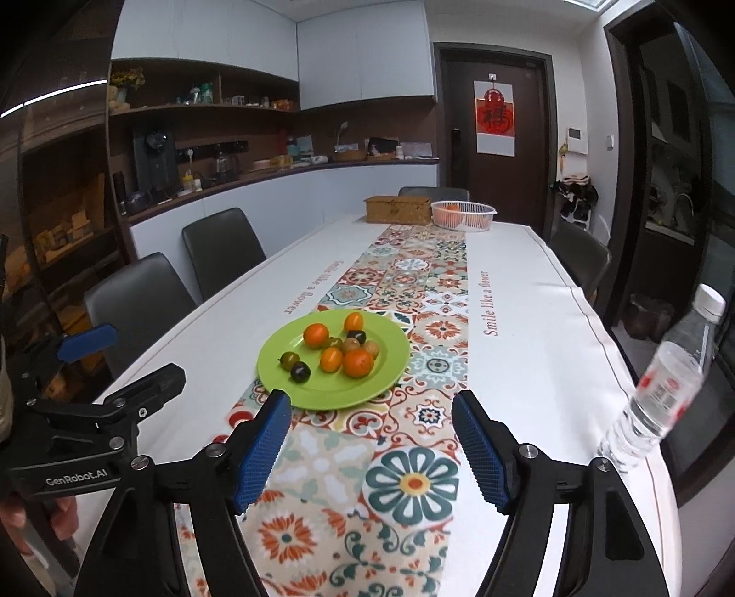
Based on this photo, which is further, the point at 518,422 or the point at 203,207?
the point at 203,207

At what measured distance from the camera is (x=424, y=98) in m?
1.545

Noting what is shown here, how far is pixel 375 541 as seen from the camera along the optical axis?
19.2 centimetres

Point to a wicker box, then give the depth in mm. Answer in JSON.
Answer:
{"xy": [398, 209], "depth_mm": 1062}

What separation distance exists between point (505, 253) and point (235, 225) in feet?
3.687

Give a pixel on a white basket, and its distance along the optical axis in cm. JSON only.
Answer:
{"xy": [464, 214], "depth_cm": 92.9}

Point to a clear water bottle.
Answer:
(666, 391)

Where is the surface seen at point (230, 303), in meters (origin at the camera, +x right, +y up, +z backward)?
(-0.326, 0.029, -0.596)

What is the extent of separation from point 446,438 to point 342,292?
39.2 centimetres

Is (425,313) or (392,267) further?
(392,267)

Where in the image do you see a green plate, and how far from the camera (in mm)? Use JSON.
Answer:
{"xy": [276, 368], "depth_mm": 383}

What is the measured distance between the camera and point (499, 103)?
5.489 feet

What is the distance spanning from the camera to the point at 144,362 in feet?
1.366

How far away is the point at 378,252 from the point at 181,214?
0.853m

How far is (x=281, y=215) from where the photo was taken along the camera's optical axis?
1605 millimetres

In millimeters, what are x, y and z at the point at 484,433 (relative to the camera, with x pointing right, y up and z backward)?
(39, -41, -87)

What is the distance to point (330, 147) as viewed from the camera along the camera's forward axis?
2.094 metres

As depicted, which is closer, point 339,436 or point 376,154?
point 339,436

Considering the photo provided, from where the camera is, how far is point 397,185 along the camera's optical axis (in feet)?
6.235

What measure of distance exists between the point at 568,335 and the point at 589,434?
0.718ft

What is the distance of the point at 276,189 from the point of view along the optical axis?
1.516 metres
